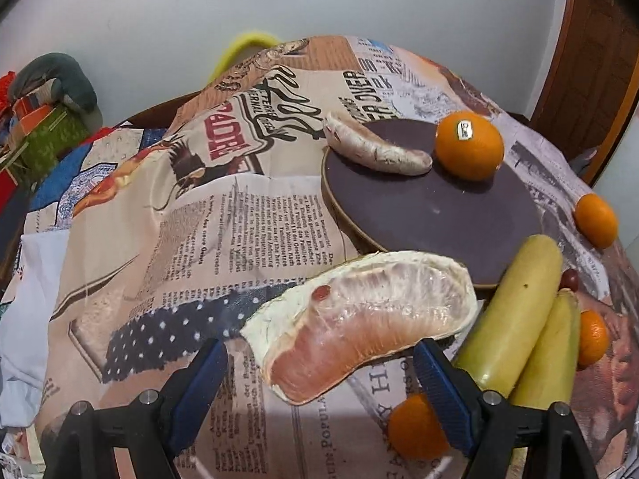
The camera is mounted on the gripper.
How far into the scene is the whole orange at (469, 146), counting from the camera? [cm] 18 cm
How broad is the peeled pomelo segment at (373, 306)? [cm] 5 cm
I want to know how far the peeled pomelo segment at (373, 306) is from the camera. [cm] 12 cm
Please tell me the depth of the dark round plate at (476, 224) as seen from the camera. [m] 0.19 m
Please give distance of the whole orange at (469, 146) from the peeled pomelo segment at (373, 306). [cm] 16 cm
